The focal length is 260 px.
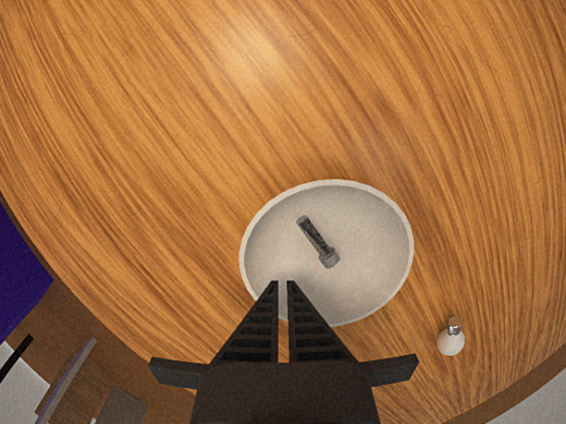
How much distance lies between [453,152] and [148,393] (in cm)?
239.9

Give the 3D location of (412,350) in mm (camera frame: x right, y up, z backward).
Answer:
(132, -143, -223)

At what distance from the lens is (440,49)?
121 millimetres

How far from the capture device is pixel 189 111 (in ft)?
0.475

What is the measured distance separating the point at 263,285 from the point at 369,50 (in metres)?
0.159

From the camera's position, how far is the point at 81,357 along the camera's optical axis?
1159 millimetres

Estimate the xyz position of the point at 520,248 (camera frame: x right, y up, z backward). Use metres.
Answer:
(0.219, -0.035, -0.173)

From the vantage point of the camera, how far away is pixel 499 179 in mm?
151

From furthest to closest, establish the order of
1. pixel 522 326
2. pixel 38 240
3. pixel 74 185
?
pixel 522 326
pixel 38 240
pixel 74 185

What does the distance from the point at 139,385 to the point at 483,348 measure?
7.389 feet

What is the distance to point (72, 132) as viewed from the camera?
0.150 m

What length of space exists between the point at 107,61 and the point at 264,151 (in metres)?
0.127

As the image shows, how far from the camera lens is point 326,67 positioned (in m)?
0.132

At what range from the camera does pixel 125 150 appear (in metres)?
0.155

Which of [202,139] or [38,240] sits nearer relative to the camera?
[202,139]

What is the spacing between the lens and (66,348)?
1.492 meters

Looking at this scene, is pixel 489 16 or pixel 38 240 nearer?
pixel 489 16
